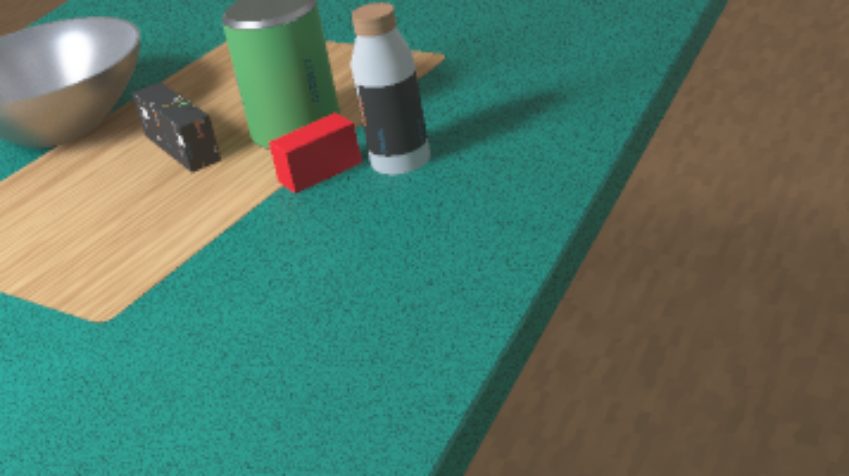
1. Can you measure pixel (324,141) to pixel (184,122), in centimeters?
12.0 centimeters
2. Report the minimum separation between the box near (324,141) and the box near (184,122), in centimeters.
7.1 centimeters
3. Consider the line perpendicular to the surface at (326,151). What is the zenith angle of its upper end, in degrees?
89 degrees
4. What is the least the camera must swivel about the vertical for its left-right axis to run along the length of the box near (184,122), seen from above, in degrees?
56 degrees
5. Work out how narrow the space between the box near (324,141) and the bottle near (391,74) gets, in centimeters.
0.7 centimeters
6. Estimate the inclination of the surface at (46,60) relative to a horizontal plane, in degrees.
54 degrees
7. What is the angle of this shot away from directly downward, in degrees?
59 degrees
